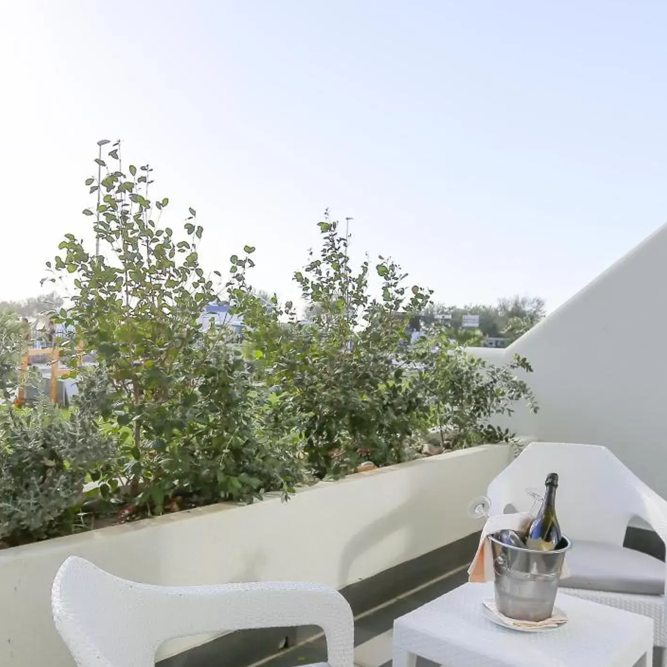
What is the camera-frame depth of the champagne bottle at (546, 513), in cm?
181.6
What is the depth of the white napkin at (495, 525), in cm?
186.7
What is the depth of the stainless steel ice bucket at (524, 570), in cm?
179.1
